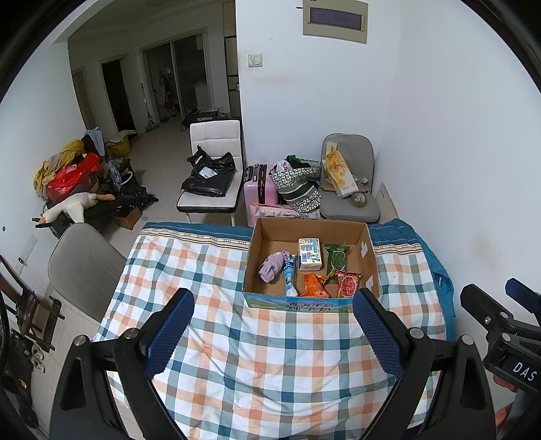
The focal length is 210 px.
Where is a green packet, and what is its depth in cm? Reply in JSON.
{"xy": [337, 258], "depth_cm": 55.0}
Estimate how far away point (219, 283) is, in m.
0.57
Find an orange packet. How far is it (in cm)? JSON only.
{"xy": [313, 286], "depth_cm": 50.3}
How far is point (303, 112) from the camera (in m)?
1.15
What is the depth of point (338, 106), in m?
1.07
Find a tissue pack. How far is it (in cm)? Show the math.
Location: (308, 254)
Opposite edges: (298, 255), (321, 254)
Span in the image = √((321 − 298)² + (255 − 254)²) = 23 px
Real span ≈ 6.6 cm
Depth = focal length × real span ÷ span in the image = 210 × 6.6 ÷ 23 = 60.3 cm
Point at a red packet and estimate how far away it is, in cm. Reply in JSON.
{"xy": [347, 283], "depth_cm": 50.8}
